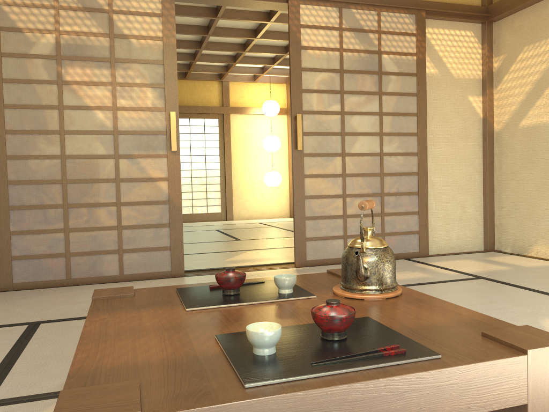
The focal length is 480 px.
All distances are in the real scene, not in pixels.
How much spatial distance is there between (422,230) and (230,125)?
20.6 ft

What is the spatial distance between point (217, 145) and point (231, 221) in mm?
1615

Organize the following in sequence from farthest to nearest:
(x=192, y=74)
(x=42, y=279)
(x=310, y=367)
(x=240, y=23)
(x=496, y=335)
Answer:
1. (x=192, y=74)
2. (x=240, y=23)
3. (x=42, y=279)
4. (x=496, y=335)
5. (x=310, y=367)

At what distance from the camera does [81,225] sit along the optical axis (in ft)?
11.6

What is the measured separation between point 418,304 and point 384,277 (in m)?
0.14

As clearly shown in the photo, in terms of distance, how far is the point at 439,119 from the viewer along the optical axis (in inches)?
179

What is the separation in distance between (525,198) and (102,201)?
3.68m

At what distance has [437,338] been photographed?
1.06 meters

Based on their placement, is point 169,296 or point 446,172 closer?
point 169,296

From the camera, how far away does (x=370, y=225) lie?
168 inches

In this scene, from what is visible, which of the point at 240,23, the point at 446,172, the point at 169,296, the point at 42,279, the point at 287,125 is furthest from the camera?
the point at 287,125

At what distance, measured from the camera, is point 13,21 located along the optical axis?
337 centimetres

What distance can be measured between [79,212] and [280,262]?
1763mm

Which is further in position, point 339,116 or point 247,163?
point 247,163

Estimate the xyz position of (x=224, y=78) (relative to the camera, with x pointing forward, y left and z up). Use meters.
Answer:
(9.80, 1.03, 2.63)

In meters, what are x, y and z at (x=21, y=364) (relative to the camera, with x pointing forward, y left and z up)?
(1.92, 1.02, -0.64)

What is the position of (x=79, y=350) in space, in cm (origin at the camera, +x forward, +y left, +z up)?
(105, 43, -32)

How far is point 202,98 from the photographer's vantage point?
32.0 feet

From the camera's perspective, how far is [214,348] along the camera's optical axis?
3.39 ft

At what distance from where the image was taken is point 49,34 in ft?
11.3

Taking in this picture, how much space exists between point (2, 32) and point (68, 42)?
17.1 inches

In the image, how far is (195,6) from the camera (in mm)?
6108

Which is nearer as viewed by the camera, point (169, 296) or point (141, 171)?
point (169, 296)
